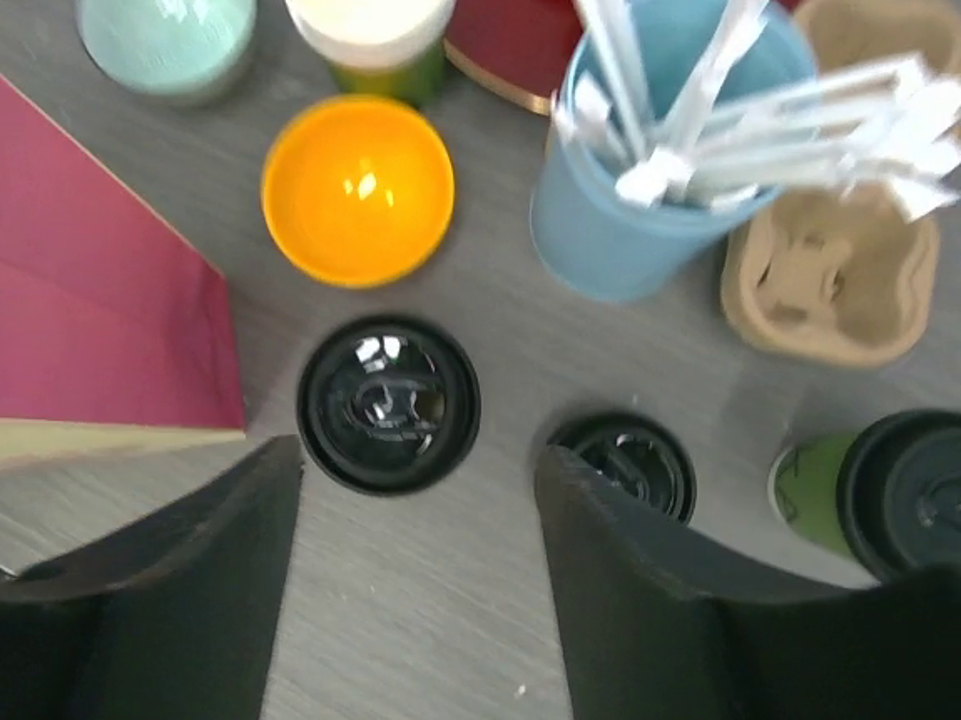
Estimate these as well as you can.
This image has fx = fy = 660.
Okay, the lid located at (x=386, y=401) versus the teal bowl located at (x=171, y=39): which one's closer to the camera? the lid
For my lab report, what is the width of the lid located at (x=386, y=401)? 8.6cm
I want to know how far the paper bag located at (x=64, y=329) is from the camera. 21.8cm
